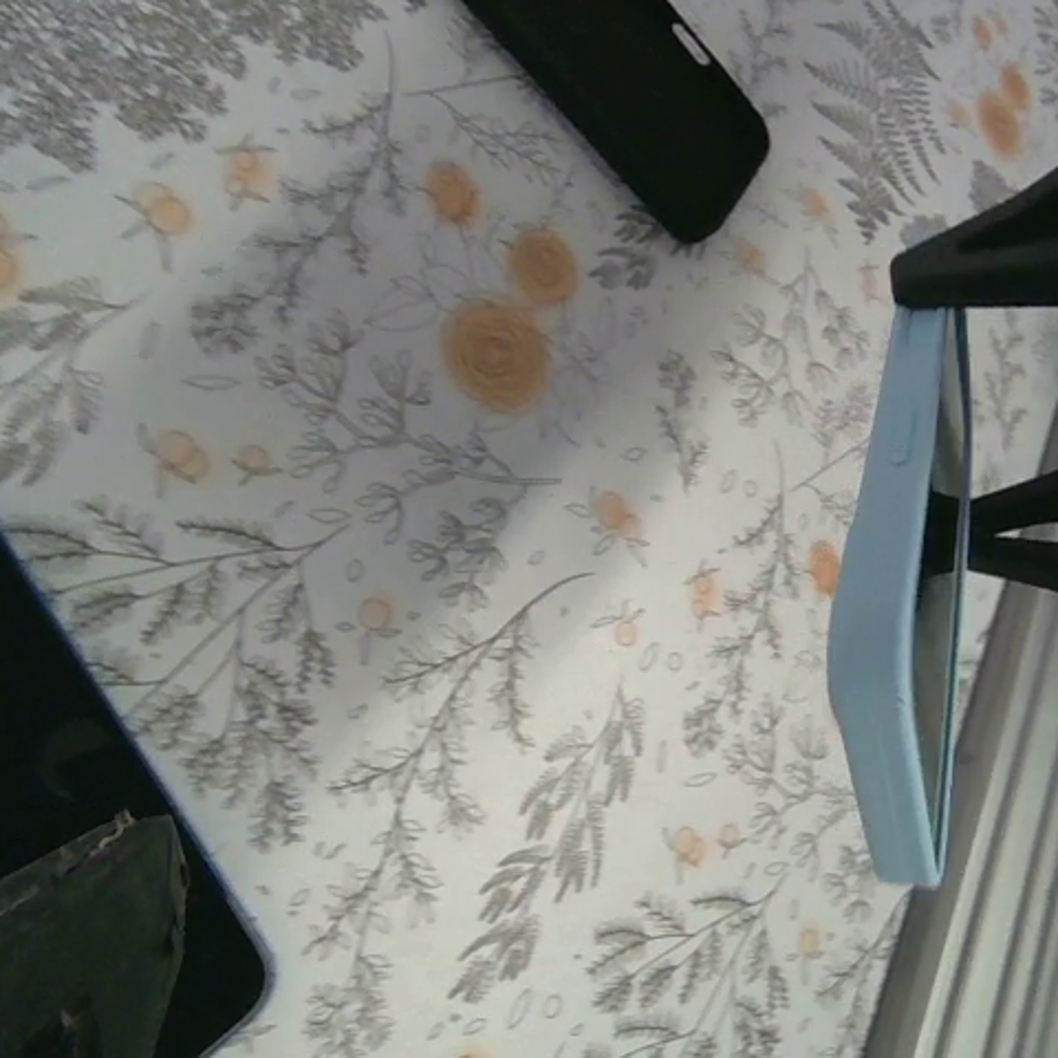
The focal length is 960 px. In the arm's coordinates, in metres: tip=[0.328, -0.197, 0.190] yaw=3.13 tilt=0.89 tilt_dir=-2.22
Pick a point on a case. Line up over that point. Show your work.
Case: pixel (898, 640)
Going straight down, the gripper lands at: (206, 806)
Gap right in the image ≈ 0.065 m
Gap up in the image ≈ 0.029 m
Image right, in the arm's axes = (cos(yaw), sin(yaw)) = (cos(3.13), sin(3.13)) = (-1.000, 0.012)
Image up, in the arm's axes = (-sin(yaw), cos(yaw)) = (-0.012, -1.000)
Move = gap right × image right + gap up × image up = 0.065 × (-1.000, 0.012) + 0.029 × (-0.012, -1.000) = (-0.065, -0.028) m
Target = tip + move = (0.328, -0.197) + (-0.065, -0.028) = (0.263, -0.225) m
Length of the move = √((-0.065)² + (-0.028)²) = 0.071 m
Lined up to begin with (within 0.02 m)? 0.071 ≥ 0.02, so no
